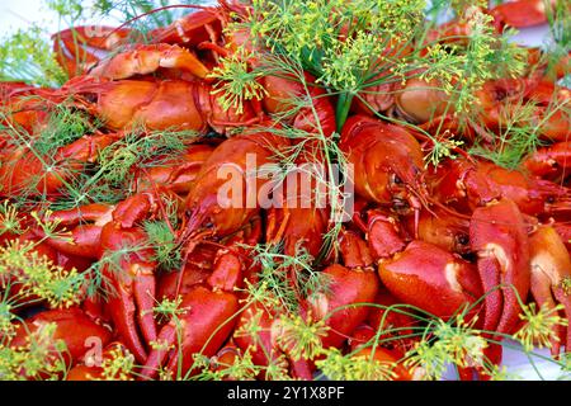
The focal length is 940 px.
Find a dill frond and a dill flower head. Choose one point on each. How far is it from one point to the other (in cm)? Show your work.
Dill frond: at (138, 154), depth ≈ 45.0 cm
Dill flower head: at (354, 367), depth ≈ 35.8 cm
Difference across the image ≈ 13.0 cm
Depth difference = 45.0 - 35.8 = 9.2 cm
Straight-line distance = √(difference across the image² + depth difference²) = √(13.0² + 9.2²) = 15.9 cm
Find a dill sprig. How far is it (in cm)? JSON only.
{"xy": [472, 61], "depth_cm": 42.1}
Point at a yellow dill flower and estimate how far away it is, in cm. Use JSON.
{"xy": [448, 349], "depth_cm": 35.7}
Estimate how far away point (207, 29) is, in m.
0.475
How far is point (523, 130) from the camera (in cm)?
46.4
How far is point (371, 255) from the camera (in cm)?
42.0
